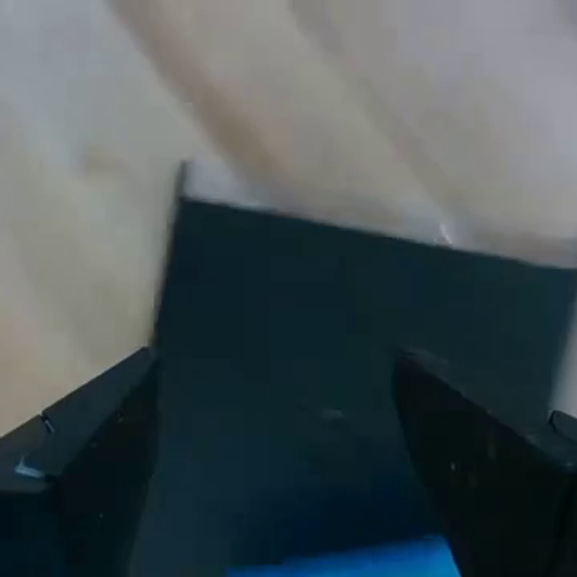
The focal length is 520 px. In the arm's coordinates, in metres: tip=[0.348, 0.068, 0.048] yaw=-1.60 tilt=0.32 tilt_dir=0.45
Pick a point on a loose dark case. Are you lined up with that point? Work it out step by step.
Loose dark case: at (358, 321)
Going straight down, the gripper lands at: (302, 339)
Offset right in the picture ≈ 0.017 m
Offset up in the picture ≈ 0.005 m
Picture right, in the arm's axes = (cos(yaw), sin(yaw)) = (cos(-1.60), sin(-1.60)) = (-0.029, -1.000)
Picture up, in the arm's axes = (-sin(yaw), cos(yaw)) = (1.000, -0.029)
Move = offset right × picture right + offset up × picture up = 0.017 × (-0.029, -1.000) + 0.005 × (1.000, -0.029) = (0.005, -0.017) m
Target = tip + move = (0.348, 0.068) + (0.005, -0.017) = (0.353, 0.051) m
Distance to move = √(0.005² + (-0.017)²) = 0.018 m
Lined up (within 0.02 m)? 0.018 < 0.02, so yes
